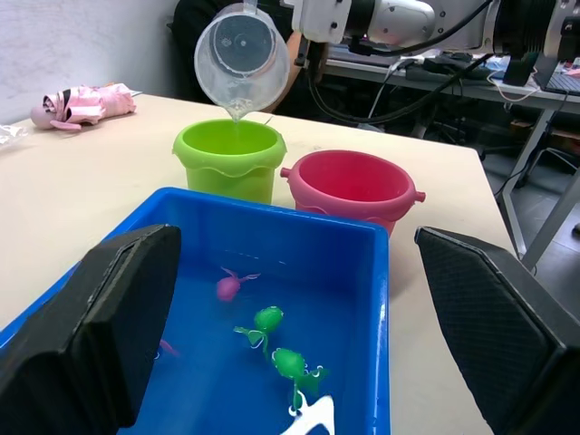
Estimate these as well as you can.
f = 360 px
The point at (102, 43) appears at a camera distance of 29.3 inches.
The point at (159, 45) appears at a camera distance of 35.1 inches.
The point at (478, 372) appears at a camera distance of 2.9 inches.
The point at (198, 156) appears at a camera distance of 13.6 inches.
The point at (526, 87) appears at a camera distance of 41.6 inches.
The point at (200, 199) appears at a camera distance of 11.9 inches.
